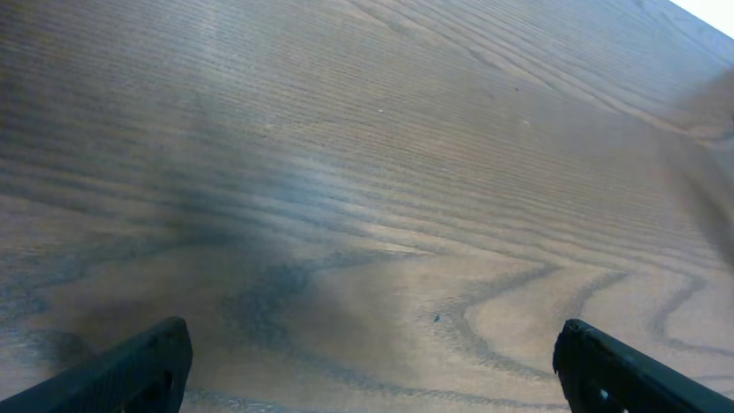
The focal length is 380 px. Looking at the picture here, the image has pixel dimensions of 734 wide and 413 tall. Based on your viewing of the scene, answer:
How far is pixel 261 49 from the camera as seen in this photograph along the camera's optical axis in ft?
0.74

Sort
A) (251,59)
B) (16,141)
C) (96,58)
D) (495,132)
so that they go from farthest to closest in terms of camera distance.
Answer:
(495,132) → (251,59) → (96,58) → (16,141)

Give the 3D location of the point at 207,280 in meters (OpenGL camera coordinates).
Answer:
(-0.070, -0.032, -0.163)

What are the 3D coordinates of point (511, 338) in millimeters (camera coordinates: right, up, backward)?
(87, -79, -224)

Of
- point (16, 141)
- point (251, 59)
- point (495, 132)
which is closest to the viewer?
point (16, 141)

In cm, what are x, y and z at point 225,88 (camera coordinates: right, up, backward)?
(-7.6, 6.4, -20.3)

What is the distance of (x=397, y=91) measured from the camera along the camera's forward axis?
0.860 feet

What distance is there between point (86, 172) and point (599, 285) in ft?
1.07

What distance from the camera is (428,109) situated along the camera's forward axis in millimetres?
269

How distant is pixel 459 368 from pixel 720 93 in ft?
2.26

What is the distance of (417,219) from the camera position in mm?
227

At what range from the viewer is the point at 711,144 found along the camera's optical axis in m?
0.48

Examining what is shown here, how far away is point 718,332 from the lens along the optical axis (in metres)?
0.32

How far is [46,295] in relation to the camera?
13.7cm

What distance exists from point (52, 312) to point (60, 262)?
0.02 metres

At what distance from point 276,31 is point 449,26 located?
16.2cm

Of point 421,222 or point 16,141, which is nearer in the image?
point 16,141

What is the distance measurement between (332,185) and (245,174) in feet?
0.15

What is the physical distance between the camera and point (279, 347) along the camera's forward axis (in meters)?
0.17

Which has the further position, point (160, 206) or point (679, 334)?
point (679, 334)

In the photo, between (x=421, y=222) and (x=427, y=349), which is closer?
(x=427, y=349)

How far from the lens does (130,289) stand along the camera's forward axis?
15.0 cm

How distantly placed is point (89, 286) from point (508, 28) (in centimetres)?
39.0
